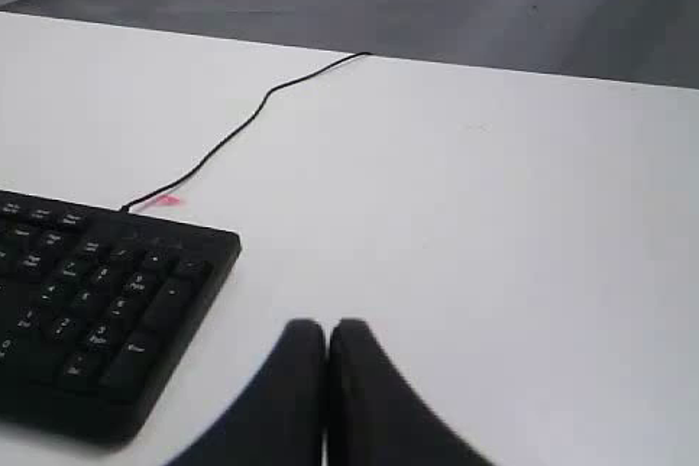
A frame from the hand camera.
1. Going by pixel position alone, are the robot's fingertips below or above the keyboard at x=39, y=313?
below
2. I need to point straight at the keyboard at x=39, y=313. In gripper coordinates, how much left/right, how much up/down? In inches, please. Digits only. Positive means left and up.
[5.0, -3.4]
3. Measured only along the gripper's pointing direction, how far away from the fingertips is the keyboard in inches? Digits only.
7.6
